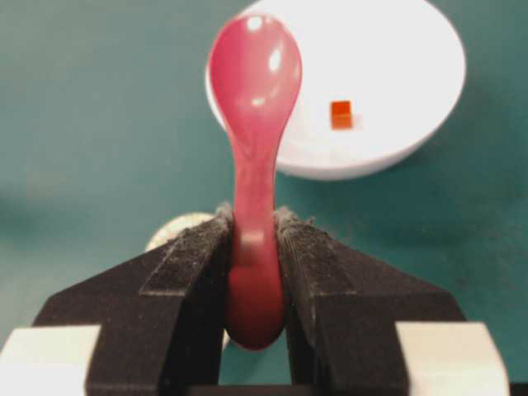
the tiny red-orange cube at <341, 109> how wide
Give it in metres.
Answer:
0.014 metres.
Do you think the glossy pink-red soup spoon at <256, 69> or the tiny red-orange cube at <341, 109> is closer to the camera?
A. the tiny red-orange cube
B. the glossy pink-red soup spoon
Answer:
B.
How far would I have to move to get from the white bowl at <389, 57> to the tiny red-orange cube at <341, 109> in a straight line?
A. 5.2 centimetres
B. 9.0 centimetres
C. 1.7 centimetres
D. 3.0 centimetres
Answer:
A.
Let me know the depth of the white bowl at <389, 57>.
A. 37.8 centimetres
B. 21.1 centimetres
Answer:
A.
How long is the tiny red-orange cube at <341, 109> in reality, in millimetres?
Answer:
20 millimetres.
